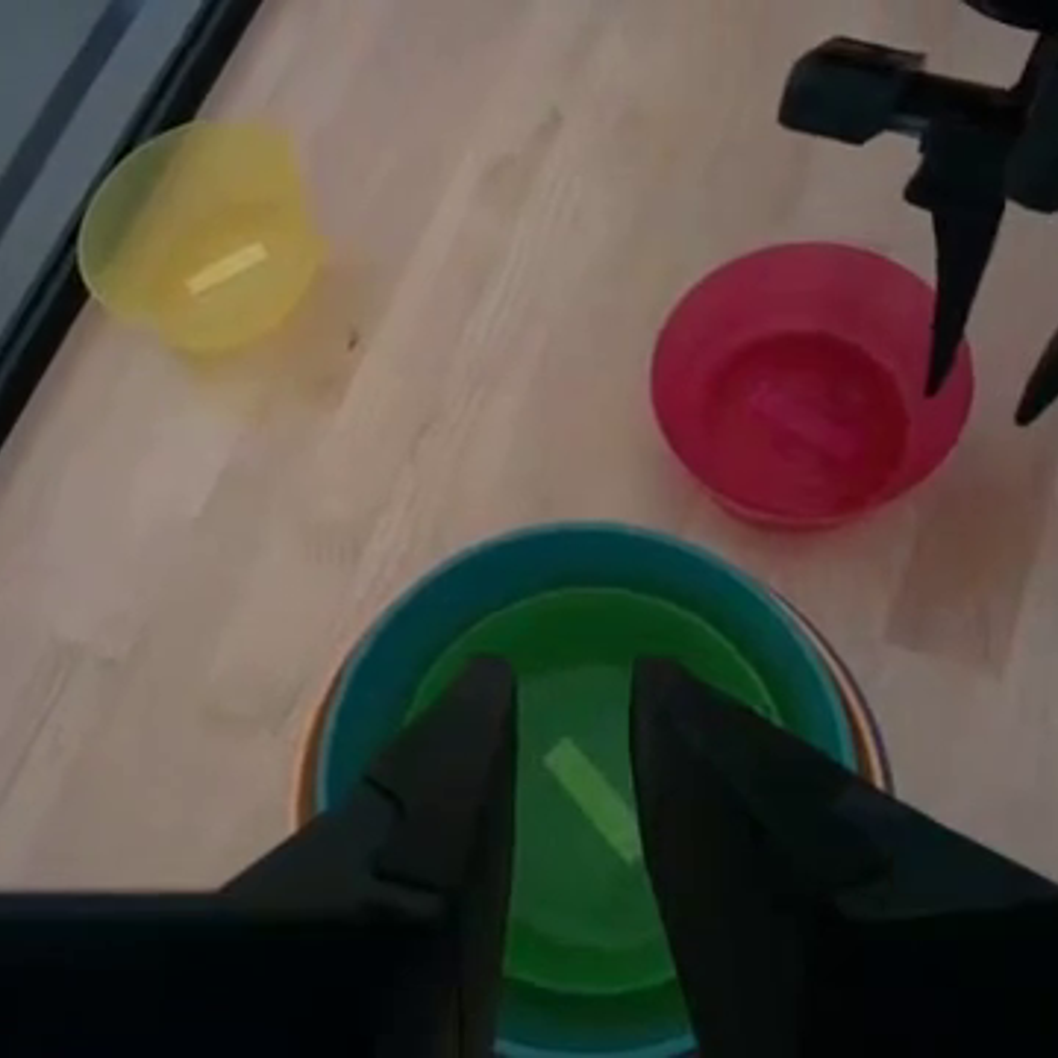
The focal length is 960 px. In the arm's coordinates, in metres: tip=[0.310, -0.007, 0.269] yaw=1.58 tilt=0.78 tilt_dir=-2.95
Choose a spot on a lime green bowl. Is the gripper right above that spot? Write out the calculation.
Lime green bowl: pixel (568, 601)
Where the gripper would land: (653, 877)
Error right in the image ≈ -0.019 m
Error up in the image ≈ 0.079 m
Image right, in the arm's axes = (cos(yaw), sin(yaw)) = (cos(1.58), sin(1.58)) = (-0.009, 1.000)
Image up, in the arm's axes = (-sin(yaw), cos(yaw)) = (-1.000, -0.009)
Move = error right × image right + error up × image up = -0.019 × (-0.009, 1.000) + 0.079 × (-1.000, -0.009) = (-0.079, -0.020) m
Goal = tip + move = (0.310, -0.007) + (-0.079, -0.020) = (0.231, -0.027) m
Distance to move = √((-0.079)² + (-0.020)²) = 0.081 m
Lined up (within 0.02 m)? 0.081 ≥ 0.02, so no
